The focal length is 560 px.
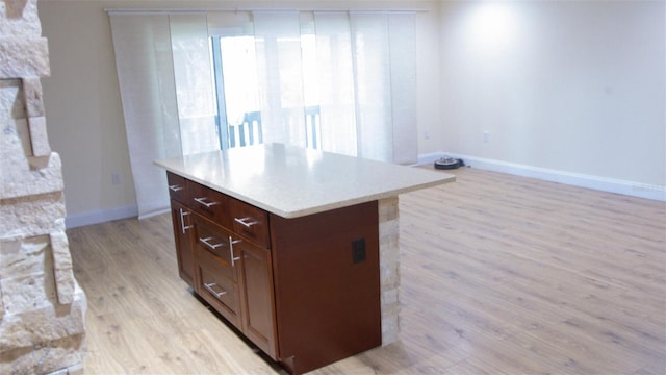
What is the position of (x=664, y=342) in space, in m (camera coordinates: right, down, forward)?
(1.64, 0.76, 2.75)

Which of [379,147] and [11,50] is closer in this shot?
[11,50]

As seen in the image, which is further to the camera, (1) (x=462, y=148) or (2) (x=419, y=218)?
(1) (x=462, y=148)

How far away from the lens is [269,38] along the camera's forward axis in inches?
232

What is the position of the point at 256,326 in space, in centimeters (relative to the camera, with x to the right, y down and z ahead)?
(-37, 67, 270)

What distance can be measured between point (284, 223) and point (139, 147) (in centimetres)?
345

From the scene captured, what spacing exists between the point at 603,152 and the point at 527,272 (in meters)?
2.51

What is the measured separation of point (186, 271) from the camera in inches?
141

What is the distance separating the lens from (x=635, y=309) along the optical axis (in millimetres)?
3104

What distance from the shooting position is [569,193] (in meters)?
5.61

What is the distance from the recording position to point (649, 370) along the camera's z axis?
2.51 meters

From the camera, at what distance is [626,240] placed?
4.20 metres

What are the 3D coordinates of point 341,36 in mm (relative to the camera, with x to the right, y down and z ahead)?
(102, -1738, 6441)

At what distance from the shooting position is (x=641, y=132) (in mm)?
5230

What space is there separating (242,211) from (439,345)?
120 cm

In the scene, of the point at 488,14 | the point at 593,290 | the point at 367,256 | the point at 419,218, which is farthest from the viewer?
the point at 488,14

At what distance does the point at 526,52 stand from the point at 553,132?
94 centimetres

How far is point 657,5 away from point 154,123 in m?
4.73

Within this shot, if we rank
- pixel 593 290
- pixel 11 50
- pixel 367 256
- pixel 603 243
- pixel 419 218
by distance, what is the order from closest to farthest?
1. pixel 11 50
2. pixel 367 256
3. pixel 593 290
4. pixel 603 243
5. pixel 419 218

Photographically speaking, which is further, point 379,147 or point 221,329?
point 379,147

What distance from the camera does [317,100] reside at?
21.2ft

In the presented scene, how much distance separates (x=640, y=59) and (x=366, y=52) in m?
2.89

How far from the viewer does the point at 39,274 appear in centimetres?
74
